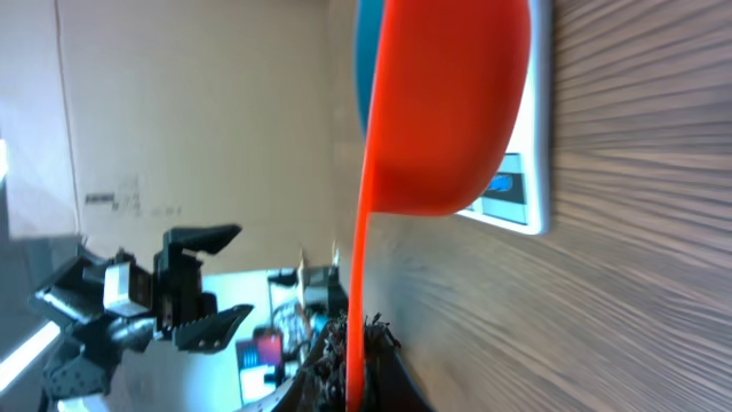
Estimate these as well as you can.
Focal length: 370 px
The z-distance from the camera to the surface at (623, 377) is 224 mm.
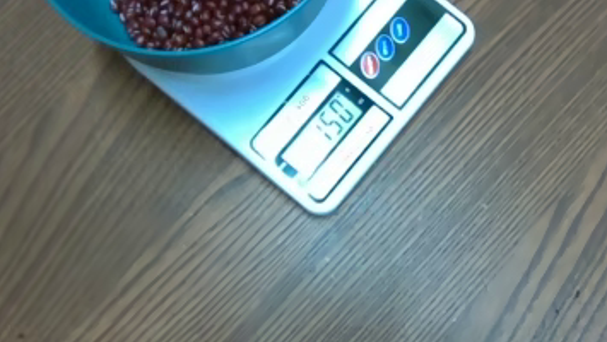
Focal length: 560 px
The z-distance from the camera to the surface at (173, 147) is 352 mm.
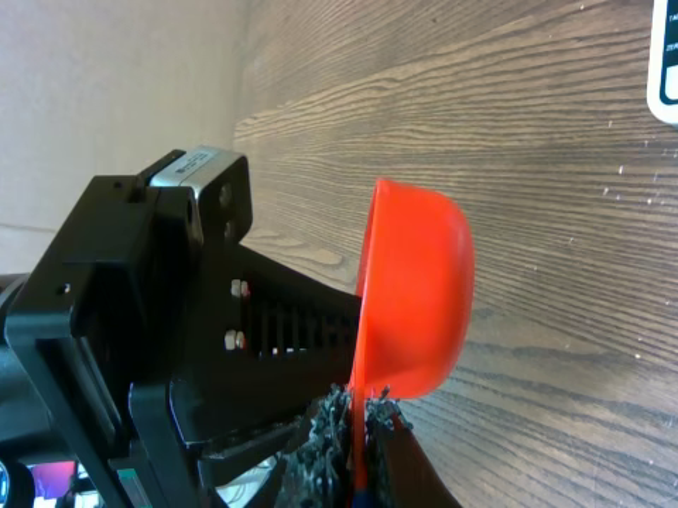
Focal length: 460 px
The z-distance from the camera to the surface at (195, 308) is 131 mm.
